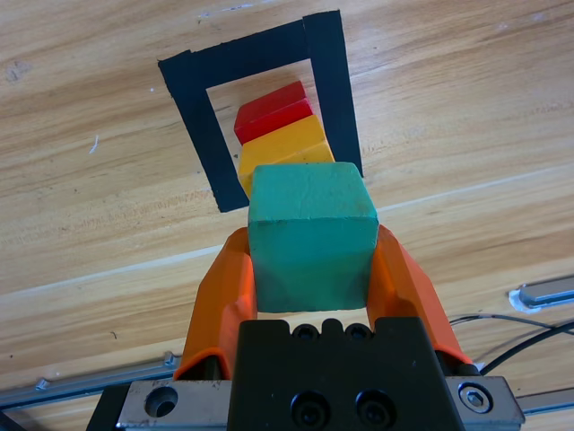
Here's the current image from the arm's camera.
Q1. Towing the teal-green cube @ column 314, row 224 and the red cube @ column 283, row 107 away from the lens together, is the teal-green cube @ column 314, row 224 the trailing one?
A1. Yes.

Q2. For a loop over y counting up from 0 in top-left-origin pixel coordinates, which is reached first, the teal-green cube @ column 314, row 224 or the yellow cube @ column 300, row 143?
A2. The yellow cube.

